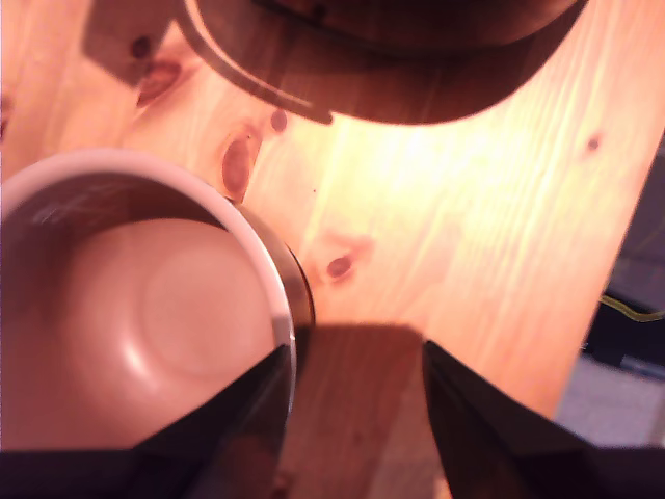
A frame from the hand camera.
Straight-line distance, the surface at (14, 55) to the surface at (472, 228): 29 centimeters.
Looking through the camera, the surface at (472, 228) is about 27 centimeters away.
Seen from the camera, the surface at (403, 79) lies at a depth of 26 centimeters.
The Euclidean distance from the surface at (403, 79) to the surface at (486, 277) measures 12 centimeters.
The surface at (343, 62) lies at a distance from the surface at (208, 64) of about 8 centimeters.
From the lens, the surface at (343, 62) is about 27 centimeters away.
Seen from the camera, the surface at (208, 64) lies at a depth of 28 centimeters.
